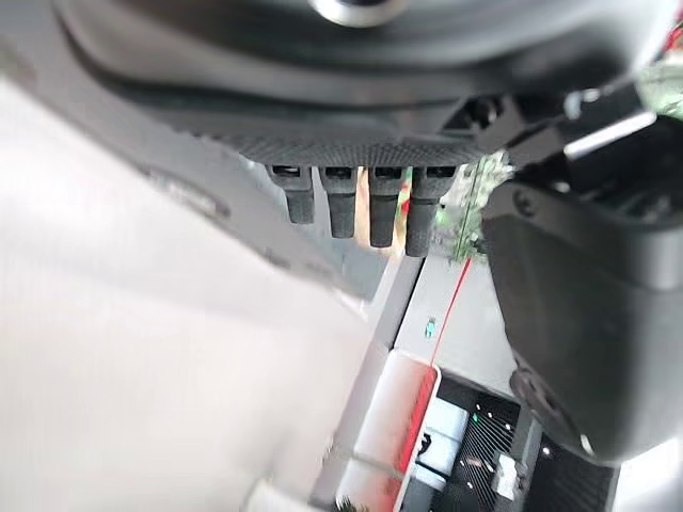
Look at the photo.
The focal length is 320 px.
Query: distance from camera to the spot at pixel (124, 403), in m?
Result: 0.868 m
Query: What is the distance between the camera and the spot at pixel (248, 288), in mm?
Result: 1226 mm
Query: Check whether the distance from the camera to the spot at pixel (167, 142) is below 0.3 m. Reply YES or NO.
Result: NO
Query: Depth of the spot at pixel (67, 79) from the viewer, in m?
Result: 0.330 m
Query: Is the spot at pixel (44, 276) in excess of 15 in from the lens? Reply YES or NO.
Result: YES
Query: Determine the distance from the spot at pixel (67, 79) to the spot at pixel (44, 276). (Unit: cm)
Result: 46.9 cm
